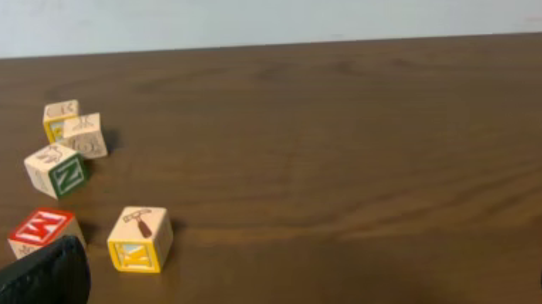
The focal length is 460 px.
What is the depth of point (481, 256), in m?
0.31
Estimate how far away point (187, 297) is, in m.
0.28
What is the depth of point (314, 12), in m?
0.57
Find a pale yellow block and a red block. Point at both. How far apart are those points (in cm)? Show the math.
Pale yellow block: at (138, 236), depth ≈ 28.9 cm
Red block: at (43, 232), depth ≈ 29.1 cm
Gap across the image ≈ 6.2 cm
Depth gap = 29.1 − 28.9 = 0.2 cm
Straight-line distance = √(gap across the image² + depth gap²) = √(6.2² + 0.2²) = 6.2 cm
